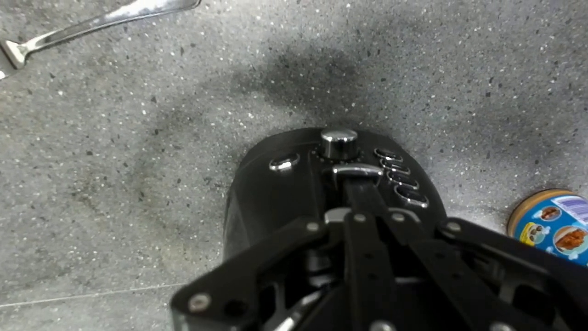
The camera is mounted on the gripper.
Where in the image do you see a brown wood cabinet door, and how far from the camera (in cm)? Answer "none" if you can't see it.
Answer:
none
Not the pixel distance, the real one: how far is the lever located at (357,171) from the point at (161,82)? Tell me briefly. Answer "none" if you can't see it.
Answer:
roughly 16.1 centimeters
